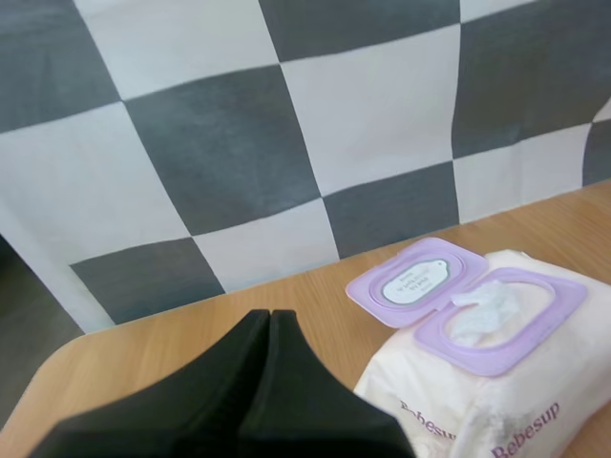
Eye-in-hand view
### Find the distance between the spot at pixel column 257, row 48 and the camera.
[1] 1446 millimetres [2] 323 millimetres [3] 684 millimetres
2

### What's the distance from my viewpoint to the spot at pixel column 150, row 81?
[1] 335 millimetres [2] 195 millimetres [3] 577 millimetres
1

### Depth to the spot at pixel column 526, row 51, please.
[1] 330 millimetres [2] 195 millimetres [3] 115 millimetres [4] 558 millimetres
1

### What's the camera's distance to the spot at pixel column 502, row 335?
[1] 23 millimetres [2] 106 millimetres [3] 50 millimetres [4] 228 millimetres
4

### Depth estimate for the spot at pixel column 116, row 17, please.
[1] 159 millimetres [2] 303 millimetres
2

